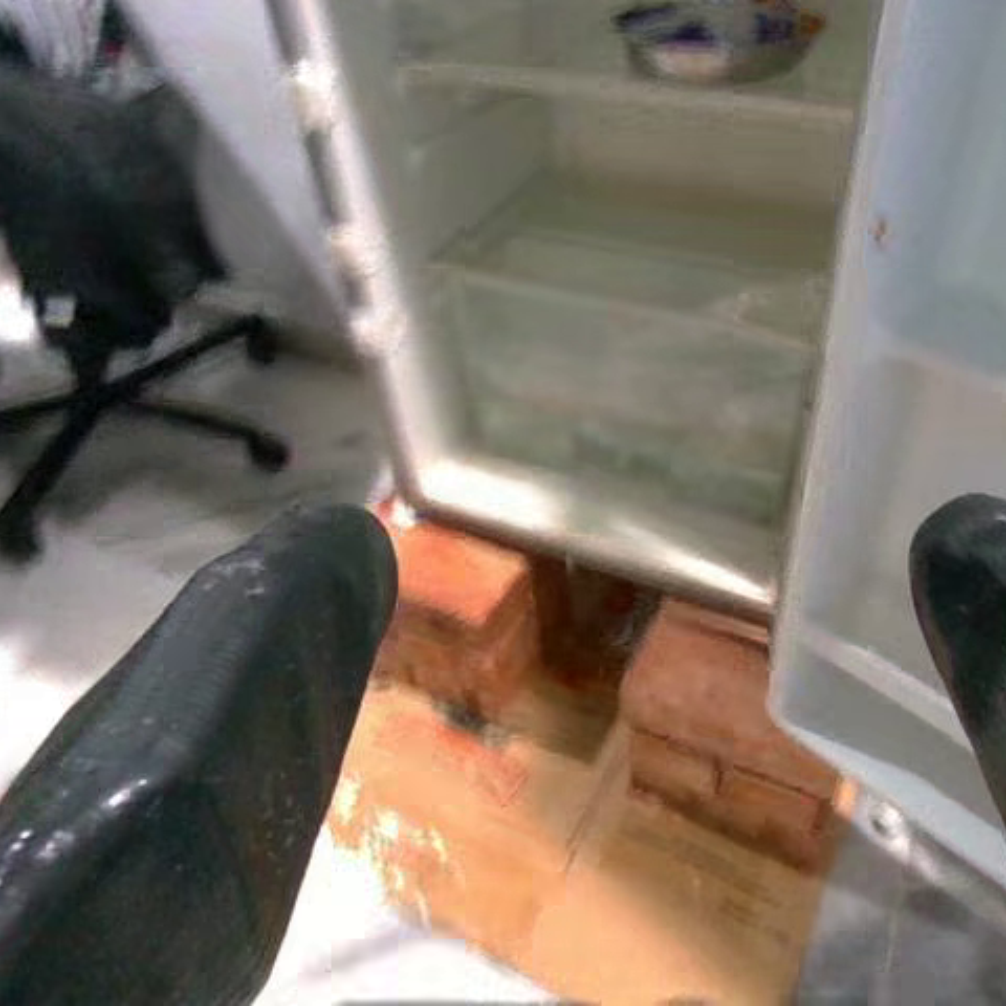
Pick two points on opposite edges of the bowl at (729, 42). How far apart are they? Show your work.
Real span: about 13.3 cm
Edges: (625, 42), (814, 42)
Span in the image = 814 - 625 = 189 px
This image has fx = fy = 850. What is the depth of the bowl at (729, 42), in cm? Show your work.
Depth = focal length * real span / span in the image = 850 * 13.3 / 189 = 59.8 cm
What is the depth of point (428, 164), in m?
0.749
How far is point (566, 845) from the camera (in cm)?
85.8
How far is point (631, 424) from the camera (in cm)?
83.2
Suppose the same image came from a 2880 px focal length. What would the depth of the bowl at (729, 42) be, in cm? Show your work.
Depth = focal length * real span / span in the image = 2880 * 13.3 / 189 = 202.7 cm
